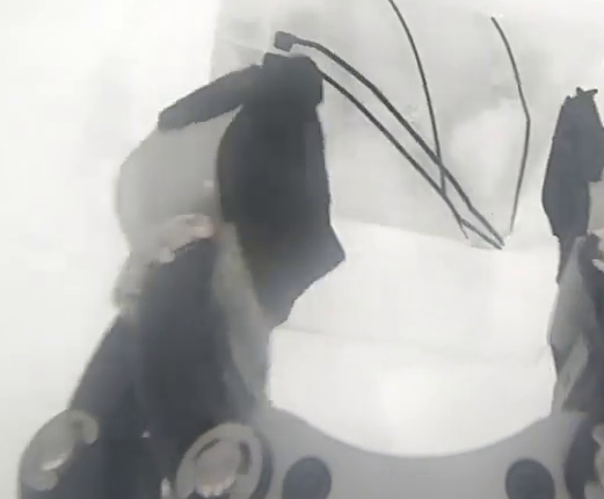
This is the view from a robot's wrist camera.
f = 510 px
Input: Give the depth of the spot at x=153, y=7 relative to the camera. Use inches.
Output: 5.4 in
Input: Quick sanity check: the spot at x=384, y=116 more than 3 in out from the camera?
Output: Yes
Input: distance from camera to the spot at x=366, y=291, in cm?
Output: 19.5 cm
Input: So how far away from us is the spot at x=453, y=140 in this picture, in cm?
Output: 14.9 cm
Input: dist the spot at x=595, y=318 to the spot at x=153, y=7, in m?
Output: 0.128 m
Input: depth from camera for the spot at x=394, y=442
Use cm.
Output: 25.2 cm
